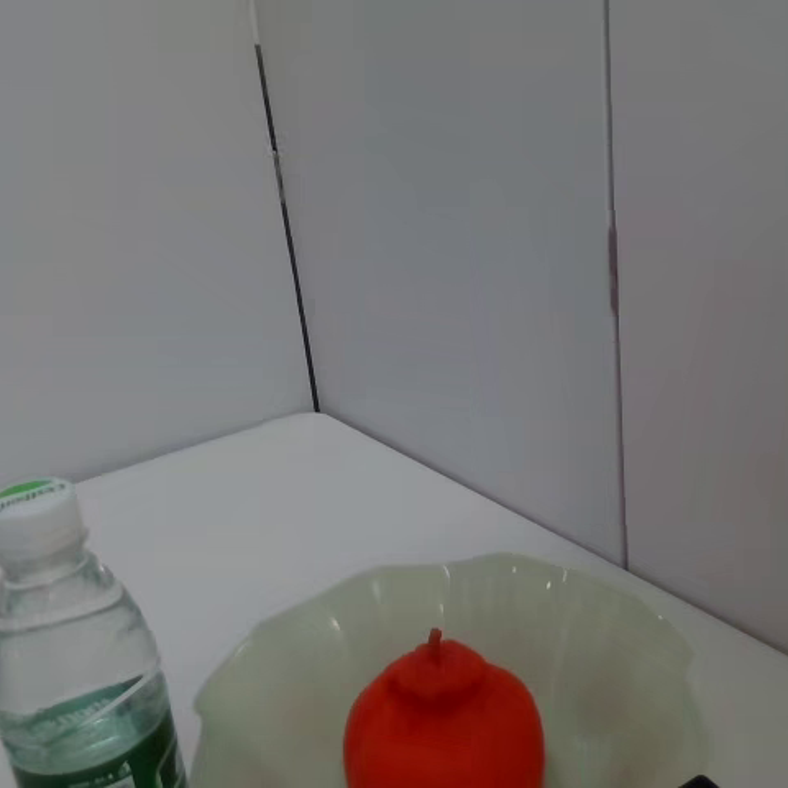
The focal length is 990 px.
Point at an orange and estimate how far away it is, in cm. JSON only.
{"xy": [442, 728], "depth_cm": 40.5}
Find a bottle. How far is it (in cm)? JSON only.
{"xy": [73, 673], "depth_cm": 35.3}
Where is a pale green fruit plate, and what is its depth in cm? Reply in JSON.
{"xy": [606, 642], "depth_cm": 47.2}
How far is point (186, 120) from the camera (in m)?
0.771
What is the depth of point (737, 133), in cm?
44.6
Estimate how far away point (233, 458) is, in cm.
81.2
